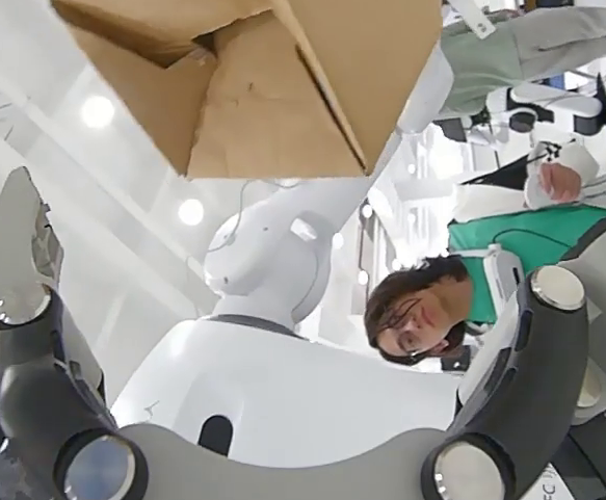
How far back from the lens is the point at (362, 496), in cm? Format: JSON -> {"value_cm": 6.6}
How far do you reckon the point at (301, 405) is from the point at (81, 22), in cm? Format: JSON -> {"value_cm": 33.4}
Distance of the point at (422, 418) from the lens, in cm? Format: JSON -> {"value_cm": 40.6}
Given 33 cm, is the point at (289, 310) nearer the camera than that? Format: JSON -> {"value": false}
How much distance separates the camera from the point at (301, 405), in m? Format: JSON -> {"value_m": 0.412}
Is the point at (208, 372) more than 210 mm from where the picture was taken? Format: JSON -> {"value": true}
